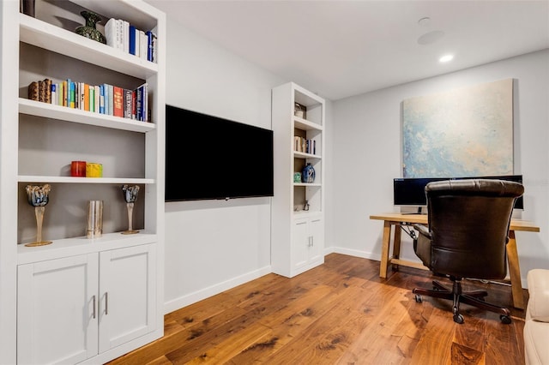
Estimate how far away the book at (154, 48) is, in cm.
185.4
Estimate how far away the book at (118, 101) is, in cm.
173.9
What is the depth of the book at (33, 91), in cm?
147.0
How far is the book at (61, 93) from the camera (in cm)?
153.2
